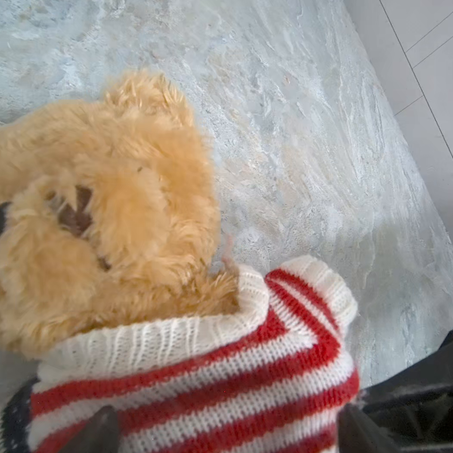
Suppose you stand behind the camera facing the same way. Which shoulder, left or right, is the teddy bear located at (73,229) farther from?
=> right
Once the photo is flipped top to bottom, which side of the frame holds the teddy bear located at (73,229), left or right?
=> left
